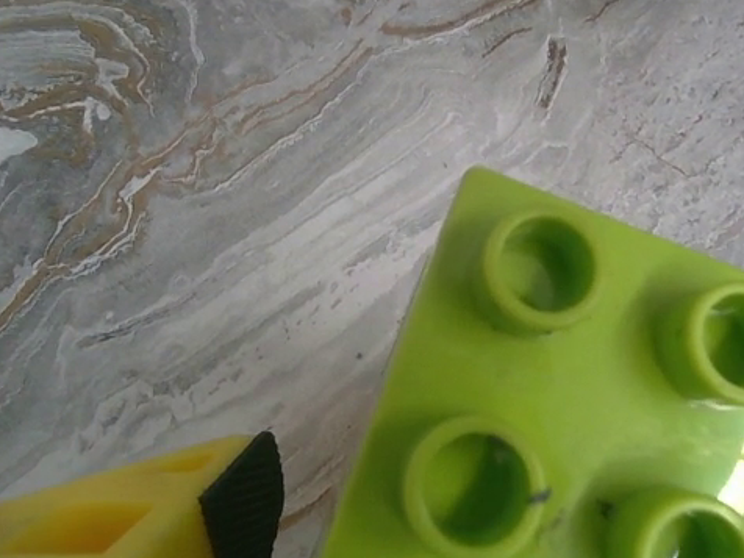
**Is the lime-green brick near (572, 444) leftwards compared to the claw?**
Nope

